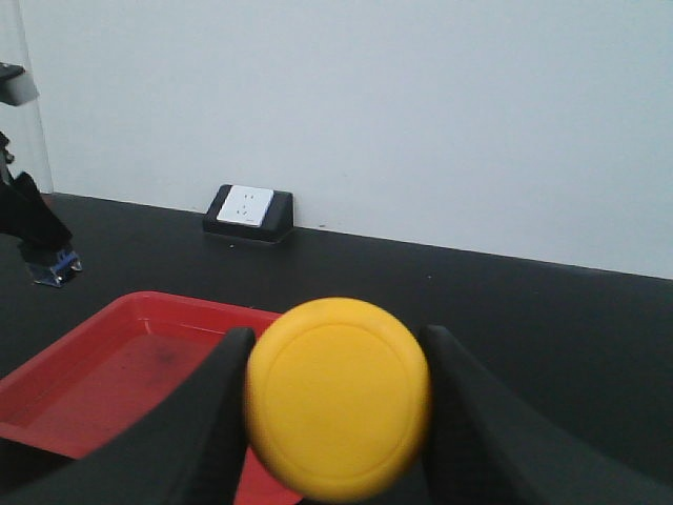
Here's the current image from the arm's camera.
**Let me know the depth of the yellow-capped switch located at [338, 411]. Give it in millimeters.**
I'd estimate 102mm.

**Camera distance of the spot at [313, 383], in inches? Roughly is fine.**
4in, roughly.

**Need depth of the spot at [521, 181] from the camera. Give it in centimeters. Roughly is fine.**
Looks like 86cm.

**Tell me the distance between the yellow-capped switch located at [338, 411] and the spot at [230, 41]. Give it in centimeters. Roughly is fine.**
I get 92cm.

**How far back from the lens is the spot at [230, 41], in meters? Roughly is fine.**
It's 0.92m away.

